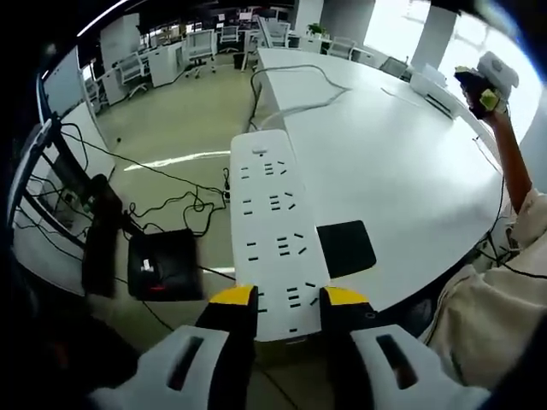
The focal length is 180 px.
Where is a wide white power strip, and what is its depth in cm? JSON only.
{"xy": [278, 252], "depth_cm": 14.0}
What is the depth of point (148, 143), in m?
1.267
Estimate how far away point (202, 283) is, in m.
0.778
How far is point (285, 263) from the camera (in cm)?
13.5
